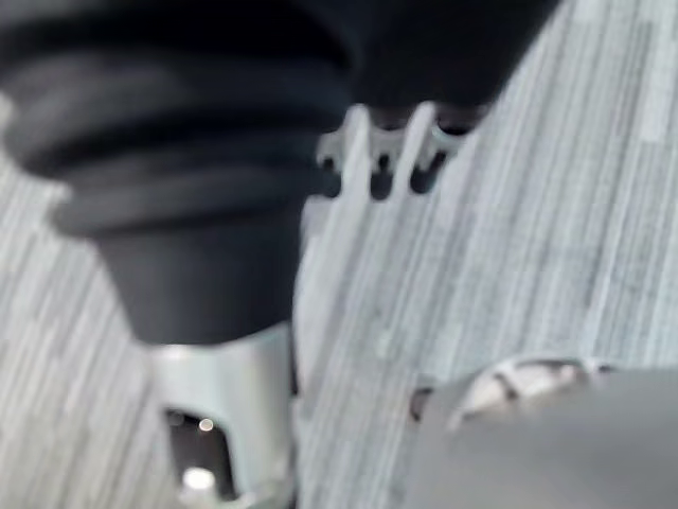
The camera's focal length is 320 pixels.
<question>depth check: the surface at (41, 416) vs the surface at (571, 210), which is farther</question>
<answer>surface at (41, 416)</answer>
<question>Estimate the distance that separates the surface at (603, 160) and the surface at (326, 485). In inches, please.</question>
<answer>28.3</answer>
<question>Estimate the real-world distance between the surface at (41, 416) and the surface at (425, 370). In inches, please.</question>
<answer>43.4</answer>
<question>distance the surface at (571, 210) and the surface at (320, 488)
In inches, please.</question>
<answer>25.0</answer>
